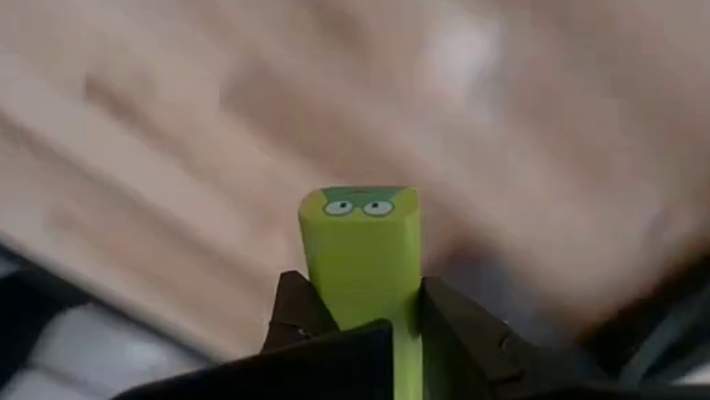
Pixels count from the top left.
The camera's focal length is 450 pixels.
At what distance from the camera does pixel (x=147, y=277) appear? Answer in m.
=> Approx. 0.348 m
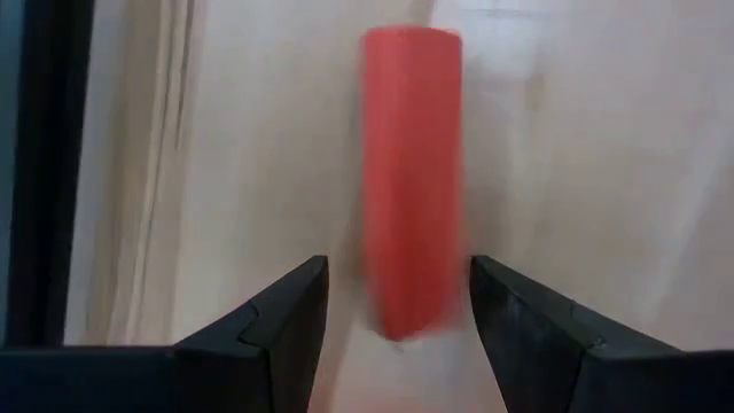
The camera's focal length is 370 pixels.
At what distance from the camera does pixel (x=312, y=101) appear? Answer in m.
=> Approx. 0.102 m
